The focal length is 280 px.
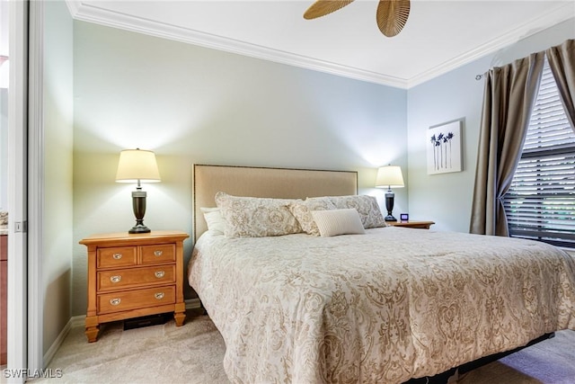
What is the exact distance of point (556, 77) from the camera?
102 inches

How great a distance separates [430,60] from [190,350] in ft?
13.5

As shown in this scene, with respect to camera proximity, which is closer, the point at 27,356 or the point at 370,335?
the point at 370,335

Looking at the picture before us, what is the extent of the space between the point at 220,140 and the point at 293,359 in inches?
97.7

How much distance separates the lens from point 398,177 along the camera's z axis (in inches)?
146

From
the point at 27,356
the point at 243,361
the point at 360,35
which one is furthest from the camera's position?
the point at 360,35

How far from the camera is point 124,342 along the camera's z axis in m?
2.12

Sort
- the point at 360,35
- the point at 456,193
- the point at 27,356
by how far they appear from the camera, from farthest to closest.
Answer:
the point at 456,193
the point at 360,35
the point at 27,356

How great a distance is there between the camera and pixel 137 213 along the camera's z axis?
2463 millimetres

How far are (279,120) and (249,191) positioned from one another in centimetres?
97

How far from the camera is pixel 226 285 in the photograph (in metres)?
1.67

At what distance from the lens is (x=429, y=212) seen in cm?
396

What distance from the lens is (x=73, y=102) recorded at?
8.20 feet

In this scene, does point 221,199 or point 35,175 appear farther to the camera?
point 221,199

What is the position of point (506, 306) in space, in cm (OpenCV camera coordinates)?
(113, 59, 146)

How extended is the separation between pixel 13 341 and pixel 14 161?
1.03m

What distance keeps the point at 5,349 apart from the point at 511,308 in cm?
296

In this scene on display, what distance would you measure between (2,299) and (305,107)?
3202 mm

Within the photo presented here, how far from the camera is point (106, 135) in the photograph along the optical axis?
261 centimetres

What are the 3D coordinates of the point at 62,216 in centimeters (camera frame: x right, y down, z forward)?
(-177, 19, 221)

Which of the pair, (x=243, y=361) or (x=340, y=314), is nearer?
(x=340, y=314)

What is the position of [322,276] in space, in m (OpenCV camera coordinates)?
(0.14, 0.34, 1.15)

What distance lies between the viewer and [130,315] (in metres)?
2.19
